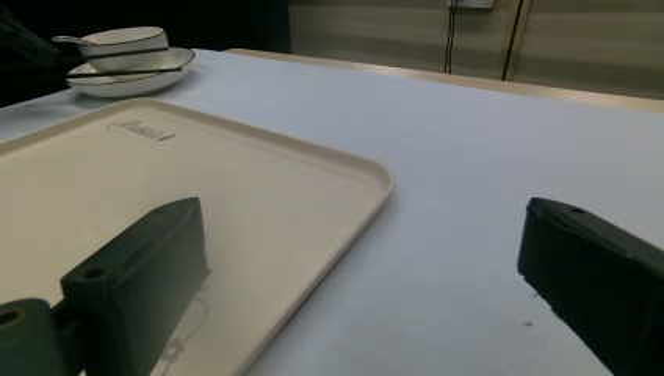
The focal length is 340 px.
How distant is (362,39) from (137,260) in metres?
1.973

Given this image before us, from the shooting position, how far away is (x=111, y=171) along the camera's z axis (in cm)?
30.6

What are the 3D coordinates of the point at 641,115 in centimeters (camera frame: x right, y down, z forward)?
(31.0, -7.3, 33.9)

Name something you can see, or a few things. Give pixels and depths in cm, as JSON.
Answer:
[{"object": "tray", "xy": [237, 179], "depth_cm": 28.2}]

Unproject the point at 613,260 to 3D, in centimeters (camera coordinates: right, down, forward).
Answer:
(5.3, 1.4, 6.3)

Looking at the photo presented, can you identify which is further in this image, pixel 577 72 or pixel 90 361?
pixel 577 72

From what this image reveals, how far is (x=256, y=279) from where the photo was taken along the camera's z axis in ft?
0.645

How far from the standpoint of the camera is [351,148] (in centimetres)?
31.9

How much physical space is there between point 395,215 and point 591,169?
16.7 cm

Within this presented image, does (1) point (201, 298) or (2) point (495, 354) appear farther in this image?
(1) point (201, 298)

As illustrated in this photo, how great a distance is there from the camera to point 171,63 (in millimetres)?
506

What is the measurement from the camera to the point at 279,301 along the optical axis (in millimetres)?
184

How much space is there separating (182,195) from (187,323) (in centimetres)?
12.1

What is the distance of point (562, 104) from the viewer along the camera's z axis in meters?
0.368

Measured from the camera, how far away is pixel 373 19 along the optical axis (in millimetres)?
1764

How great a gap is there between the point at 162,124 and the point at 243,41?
1.284 m

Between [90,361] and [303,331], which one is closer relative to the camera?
[90,361]

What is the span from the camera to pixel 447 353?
0.157 m
